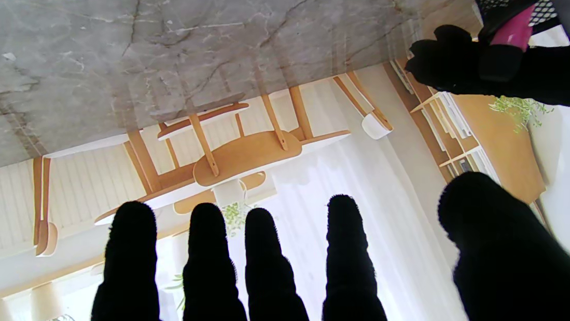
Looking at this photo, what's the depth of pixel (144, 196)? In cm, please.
Pixel (144, 196) sits about 42.8 centimeters away.

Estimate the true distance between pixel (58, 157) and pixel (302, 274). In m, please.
Around 0.404 meters.

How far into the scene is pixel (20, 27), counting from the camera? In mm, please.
About 171 millimeters.

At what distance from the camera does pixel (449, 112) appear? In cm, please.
Estimated at 54.0 centimeters.

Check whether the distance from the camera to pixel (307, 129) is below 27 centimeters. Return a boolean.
False

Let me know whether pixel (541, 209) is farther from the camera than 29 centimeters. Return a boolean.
True

